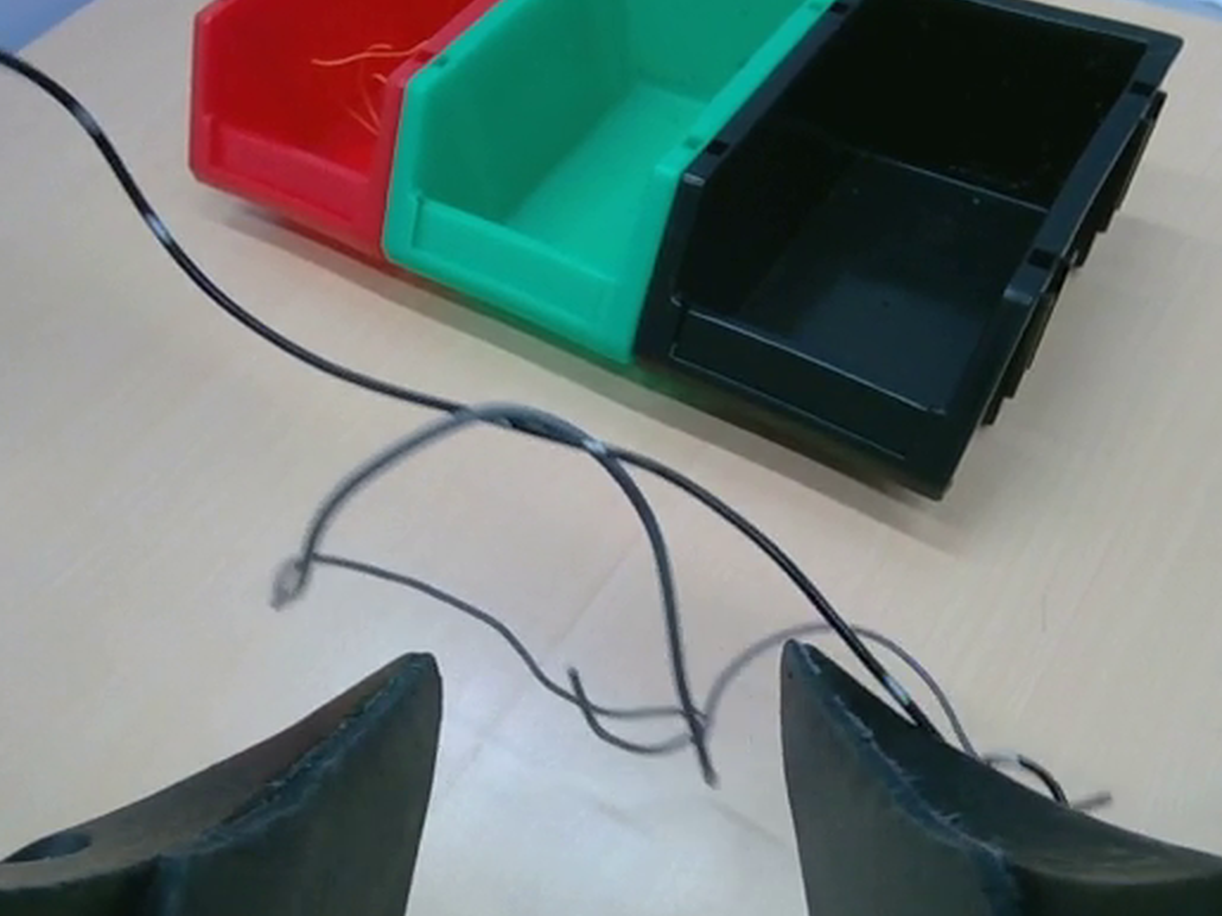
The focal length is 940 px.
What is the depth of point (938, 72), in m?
0.367
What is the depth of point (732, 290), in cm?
36.0
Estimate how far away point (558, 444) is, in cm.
35.5
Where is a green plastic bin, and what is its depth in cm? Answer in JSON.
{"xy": [554, 129], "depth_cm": 41.6}
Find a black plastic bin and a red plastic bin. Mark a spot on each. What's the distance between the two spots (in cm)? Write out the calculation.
Black plastic bin: pixel (876, 240), depth ≈ 38.7 cm
Red plastic bin: pixel (307, 58), depth ≈ 42.7 cm
Difference across the image ≈ 26.9 cm
Depth difference = 42.7 − 38.7 = 4.0 cm
Total distance = √(difference across the image² + depth difference²) = √(26.9² + 4.0²) = 27.2 cm
